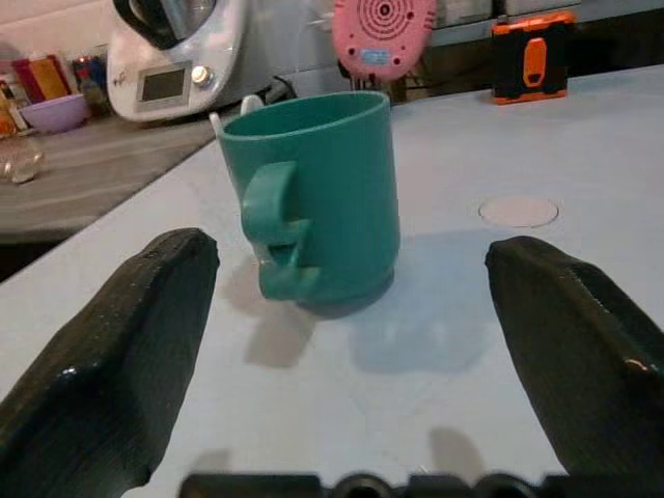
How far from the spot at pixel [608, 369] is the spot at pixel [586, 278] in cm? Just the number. 1.7
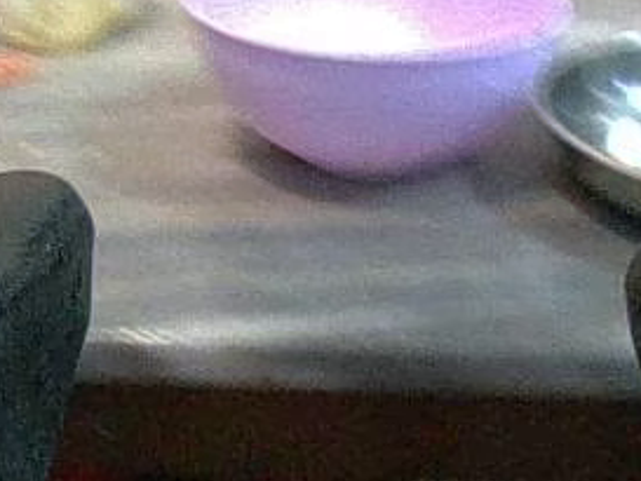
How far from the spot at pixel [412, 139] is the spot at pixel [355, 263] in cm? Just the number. 5.0
